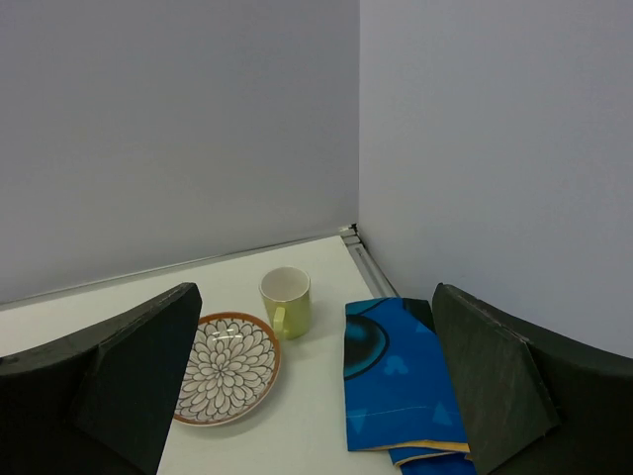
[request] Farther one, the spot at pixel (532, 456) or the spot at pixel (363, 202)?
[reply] the spot at pixel (363, 202)
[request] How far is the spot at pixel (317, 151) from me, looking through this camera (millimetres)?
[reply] 791 millimetres
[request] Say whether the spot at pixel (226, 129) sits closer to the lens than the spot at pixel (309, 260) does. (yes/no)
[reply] yes
